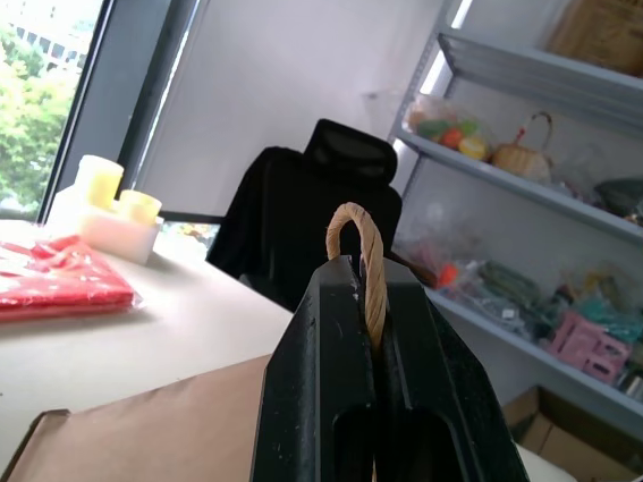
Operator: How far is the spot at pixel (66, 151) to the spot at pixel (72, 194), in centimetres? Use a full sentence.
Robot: The vector from the spot at pixel (66, 151) to the spot at pixel (72, 194) has a length of 45.4 centimetres.
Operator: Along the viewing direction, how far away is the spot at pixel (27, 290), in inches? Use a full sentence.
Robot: Seen from the camera, the spot at pixel (27, 290) lies at a depth of 16.7 inches.
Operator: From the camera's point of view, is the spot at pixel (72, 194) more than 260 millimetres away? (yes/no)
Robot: Yes
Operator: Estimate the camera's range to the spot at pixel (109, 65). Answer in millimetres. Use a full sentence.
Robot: The distance from the camera to the spot at pixel (109, 65) is 967 millimetres.
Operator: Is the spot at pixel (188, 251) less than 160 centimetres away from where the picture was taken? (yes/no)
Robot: Yes
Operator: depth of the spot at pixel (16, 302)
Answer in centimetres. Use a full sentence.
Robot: Along the camera's viewing axis, the spot at pixel (16, 302) is 40.7 centimetres out.
